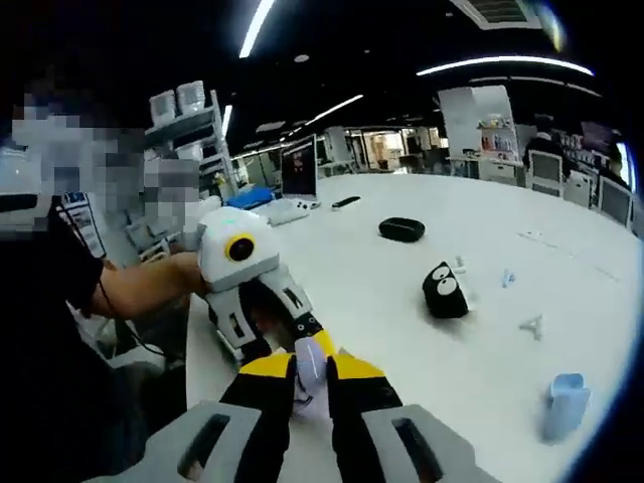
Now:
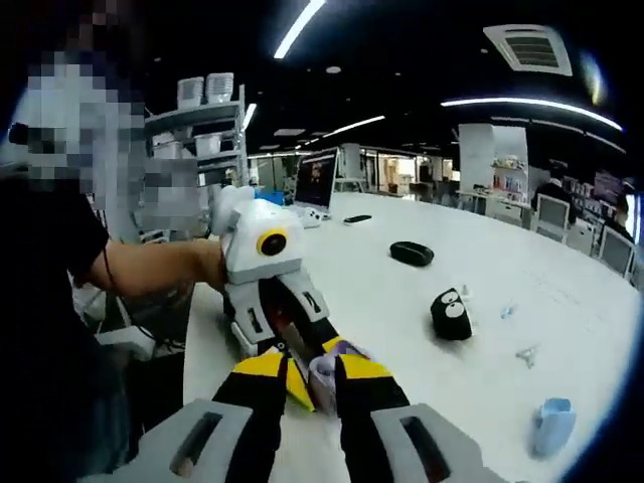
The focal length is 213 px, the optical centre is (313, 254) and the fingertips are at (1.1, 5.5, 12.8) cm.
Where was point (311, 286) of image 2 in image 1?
[291, 281]
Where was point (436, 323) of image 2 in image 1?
[429, 302]
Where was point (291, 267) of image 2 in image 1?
[266, 267]
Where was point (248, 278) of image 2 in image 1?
[226, 285]
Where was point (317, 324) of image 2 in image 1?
[300, 320]
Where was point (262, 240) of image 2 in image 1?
[228, 248]
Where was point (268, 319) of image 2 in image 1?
[249, 322]
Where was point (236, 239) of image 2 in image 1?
[205, 251]
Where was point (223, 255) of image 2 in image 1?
[199, 266]
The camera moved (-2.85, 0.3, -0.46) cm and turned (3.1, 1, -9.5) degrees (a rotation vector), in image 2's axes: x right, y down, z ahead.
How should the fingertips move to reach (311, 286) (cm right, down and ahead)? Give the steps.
In image 1: (291, 281)
Lens distortion: small
Corrected for the turn = (291, 281) rotated by (-3.1, -1, 9.5) degrees = (282, 288)
Parallax in x = 282 − 311 = -29 px
Pixels from centre = 282 − 313 = -31 px
Depth = (focal length × move right − pixels from centre × move ahead) / parallax = (213 × (-2.85) − (-31) × (-0.46)) / (-29) = (-607.05 − 14.26) / (-29) = -621.31 / (-29) = 21.4 cm
Right of the camera = (x − centre x) × depth / focal length = (311 − 313) × 21.4 / 213 = -0.2 cm
Down from the camera = (y − centre y) × depth / focal length = (286 − 254) × 21.4 / 213 = 3.2 cm
Offset = (right, down, depth) − fingertips = (-0.2, 3.2, 21.4) − (1.1, 5.5, 12.8) = (-1.3, -2.3, 8.6) cm
Between the fingers? no
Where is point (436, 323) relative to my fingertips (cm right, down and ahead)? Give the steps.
In image 1: (429, 302)
Lens distortion: too large to triangulate
Depth ≈ 19.2 cm
Right of the camera ≈ 13.1 cm
Down from the camera ≈ 7.3 cm
Offset = (right, down, depth) − fingertips = (13.1, 7.3, 19.2) − (1.1, 5.5, 12.8) = (12.0, 1.8, 6.4) cm
Between the fingers? no
